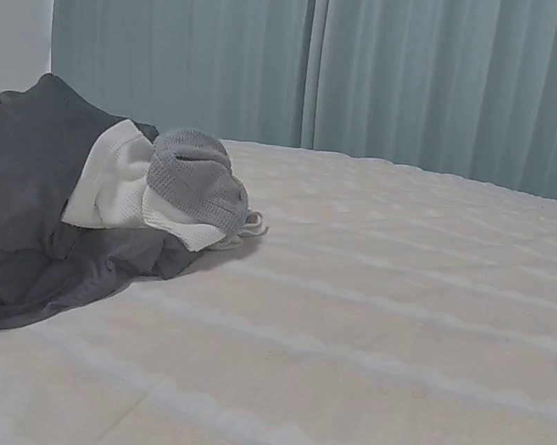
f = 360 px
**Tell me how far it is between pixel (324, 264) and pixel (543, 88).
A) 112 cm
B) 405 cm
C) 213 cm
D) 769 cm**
A

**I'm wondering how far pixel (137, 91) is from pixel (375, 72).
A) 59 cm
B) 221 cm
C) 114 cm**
C

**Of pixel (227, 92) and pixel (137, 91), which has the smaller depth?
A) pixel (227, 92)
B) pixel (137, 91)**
A

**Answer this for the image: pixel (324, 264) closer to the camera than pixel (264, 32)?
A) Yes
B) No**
A

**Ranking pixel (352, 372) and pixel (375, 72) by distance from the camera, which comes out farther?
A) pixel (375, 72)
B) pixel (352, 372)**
A

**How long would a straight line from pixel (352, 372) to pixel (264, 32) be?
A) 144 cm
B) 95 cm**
A

